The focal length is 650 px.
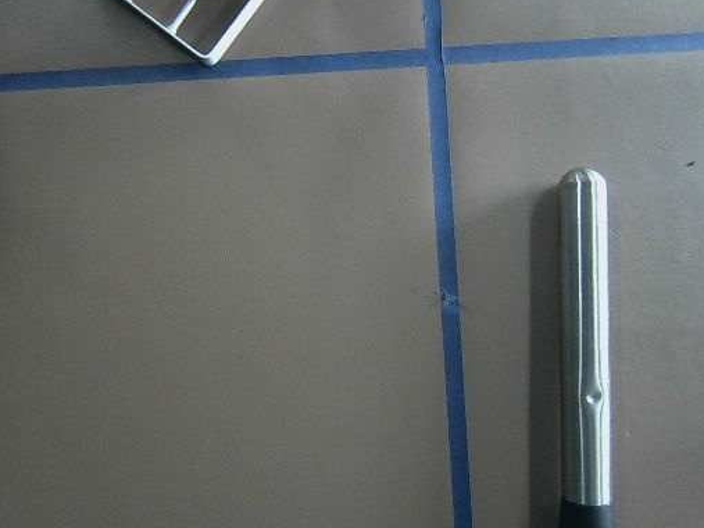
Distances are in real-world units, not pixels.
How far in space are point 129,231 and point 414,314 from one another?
16.3cm

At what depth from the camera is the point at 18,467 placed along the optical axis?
349 mm

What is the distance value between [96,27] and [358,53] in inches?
5.71

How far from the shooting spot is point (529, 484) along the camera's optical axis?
358 millimetres

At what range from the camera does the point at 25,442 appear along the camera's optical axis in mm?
349

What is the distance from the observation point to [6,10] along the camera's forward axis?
0.348 meters

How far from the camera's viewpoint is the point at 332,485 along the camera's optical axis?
355 mm

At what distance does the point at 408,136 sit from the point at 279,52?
0.085m

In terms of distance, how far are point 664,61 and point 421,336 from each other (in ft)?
0.664

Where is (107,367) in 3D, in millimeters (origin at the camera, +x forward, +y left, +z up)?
(351, 134, -57)

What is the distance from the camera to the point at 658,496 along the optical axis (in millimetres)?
360

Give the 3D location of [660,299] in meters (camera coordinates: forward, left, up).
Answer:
(0.360, -0.169, -0.019)

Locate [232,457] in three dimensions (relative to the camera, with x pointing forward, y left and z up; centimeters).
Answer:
(35.3, 6.5, -10.6)

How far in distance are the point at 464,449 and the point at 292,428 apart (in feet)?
0.311

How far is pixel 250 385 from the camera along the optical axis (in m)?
0.353

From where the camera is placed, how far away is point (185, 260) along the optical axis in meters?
0.352

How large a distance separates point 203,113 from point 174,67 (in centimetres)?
3.0

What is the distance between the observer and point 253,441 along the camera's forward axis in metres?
0.353
